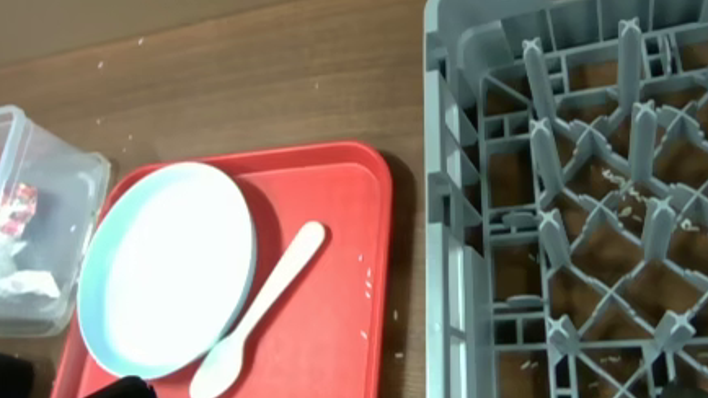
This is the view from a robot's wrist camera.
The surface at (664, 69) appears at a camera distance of 328 millimeters.
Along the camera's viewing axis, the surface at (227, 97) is 525 millimeters out.
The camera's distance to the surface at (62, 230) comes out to 514 millimeters.
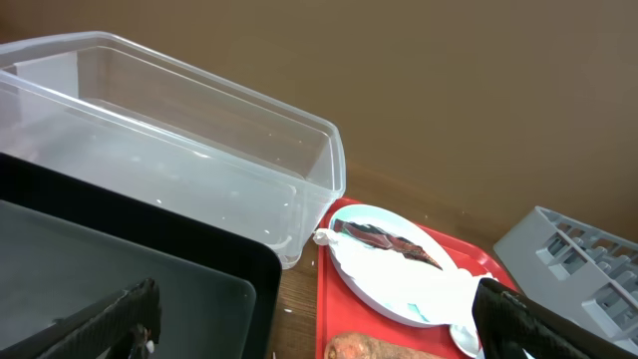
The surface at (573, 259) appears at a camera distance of 445 millimeters.
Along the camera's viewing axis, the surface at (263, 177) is 275 millimeters out.
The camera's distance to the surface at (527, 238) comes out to 518 millimeters.
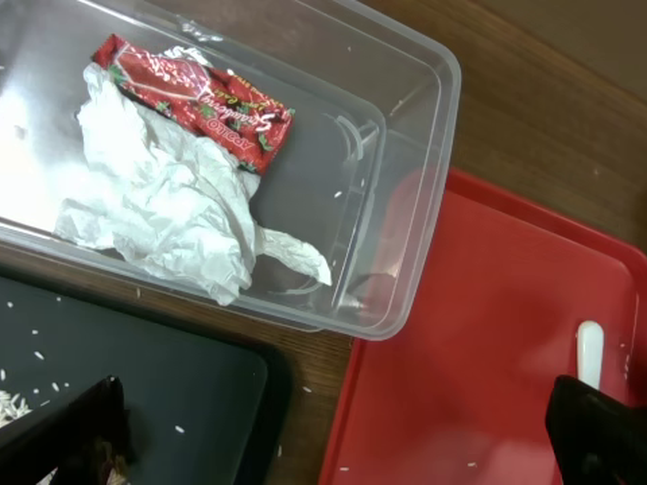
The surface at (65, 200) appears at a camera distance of 281 millimeters.
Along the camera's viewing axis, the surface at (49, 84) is 294 millimeters out.
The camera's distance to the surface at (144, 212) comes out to 250 millimeters.
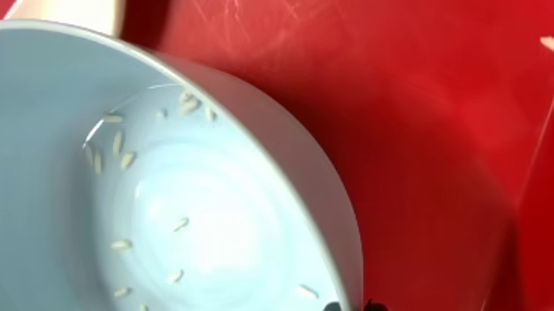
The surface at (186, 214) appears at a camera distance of 138 millimeters.
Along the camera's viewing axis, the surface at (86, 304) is 149 millimeters out.
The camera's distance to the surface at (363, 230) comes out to 125 millimeters.
